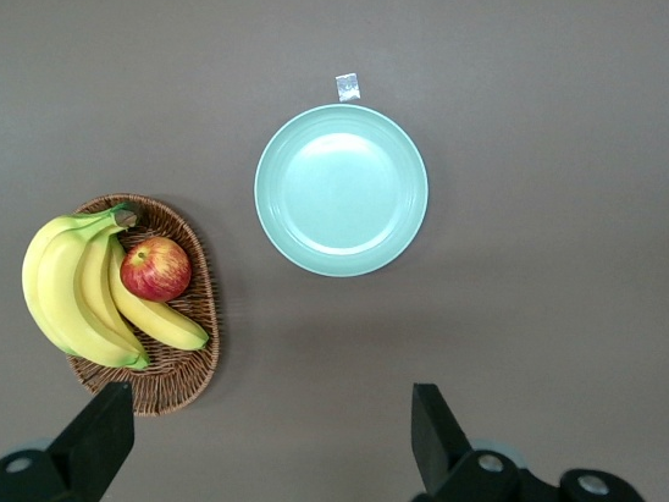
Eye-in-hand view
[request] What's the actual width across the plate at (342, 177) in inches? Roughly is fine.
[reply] ~8 inches
